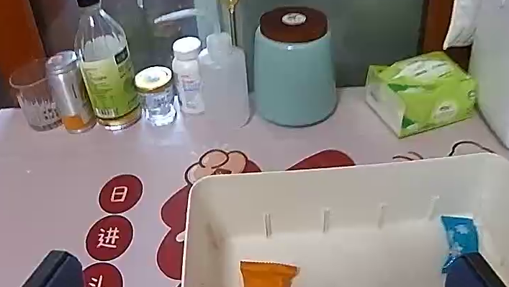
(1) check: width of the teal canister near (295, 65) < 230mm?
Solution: Yes.
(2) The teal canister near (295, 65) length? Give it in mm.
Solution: 161mm.
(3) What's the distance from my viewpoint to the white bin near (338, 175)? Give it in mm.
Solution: 409mm.
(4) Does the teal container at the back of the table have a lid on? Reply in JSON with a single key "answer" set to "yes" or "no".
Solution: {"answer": "yes"}
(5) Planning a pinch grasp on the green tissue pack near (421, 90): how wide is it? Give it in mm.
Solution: 100mm.
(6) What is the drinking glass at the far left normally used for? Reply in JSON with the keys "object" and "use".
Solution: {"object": "drinking glass", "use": "holding drinks"}
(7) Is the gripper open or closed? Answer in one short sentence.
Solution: The gripper is open.
